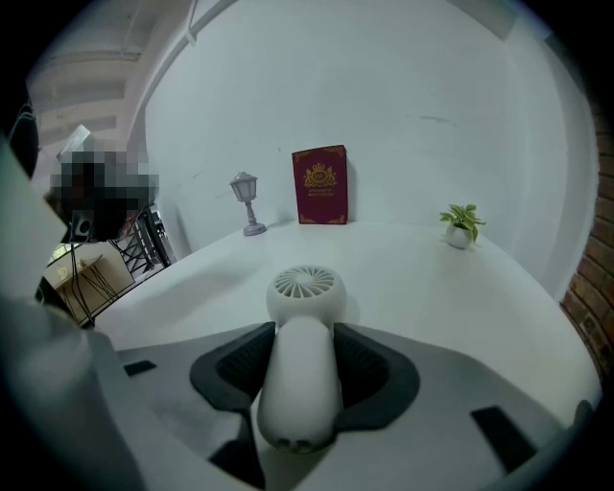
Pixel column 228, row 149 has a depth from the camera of 49.9 centimetres.
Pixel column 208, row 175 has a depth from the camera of 60.3 centimetres.
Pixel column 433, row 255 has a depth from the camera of 22.2 centimetres.
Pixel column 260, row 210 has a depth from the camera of 56.5 centimetres.
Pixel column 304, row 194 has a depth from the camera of 42.5 centimetres.
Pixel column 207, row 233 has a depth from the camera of 80.1 centimetres.
